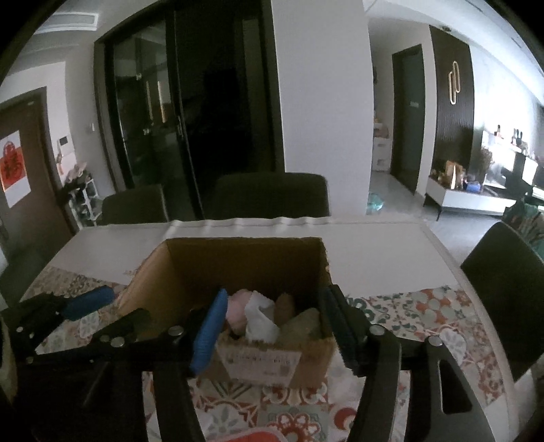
which one closer to camera, the surface at (x=445, y=317) or the surface at (x=305, y=187)? Answer: the surface at (x=445, y=317)
Is the surface at (x=383, y=182) less than 200cm away from where the picture was taken? Answer: no
Which has the lower depth value, the surface at (x=147, y=194) or the surface at (x=454, y=260)? Answer: the surface at (x=454, y=260)
